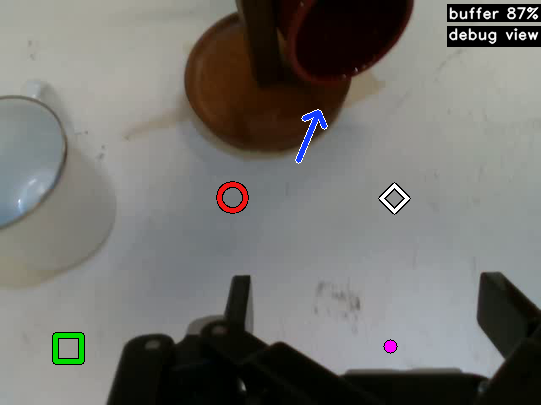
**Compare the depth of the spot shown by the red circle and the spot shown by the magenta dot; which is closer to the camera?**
the spot shown by the magenta dot

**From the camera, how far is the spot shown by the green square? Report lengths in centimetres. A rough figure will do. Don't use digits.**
thirty-nine centimetres

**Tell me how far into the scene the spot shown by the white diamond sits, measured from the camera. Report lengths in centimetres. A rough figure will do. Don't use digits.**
forty-one centimetres

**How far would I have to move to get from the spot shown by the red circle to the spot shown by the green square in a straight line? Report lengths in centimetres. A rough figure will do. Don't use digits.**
seventeen centimetres

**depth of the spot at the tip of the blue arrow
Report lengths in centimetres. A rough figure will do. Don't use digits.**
forty-three centimetres

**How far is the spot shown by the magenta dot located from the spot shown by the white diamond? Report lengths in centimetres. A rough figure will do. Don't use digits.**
eleven centimetres

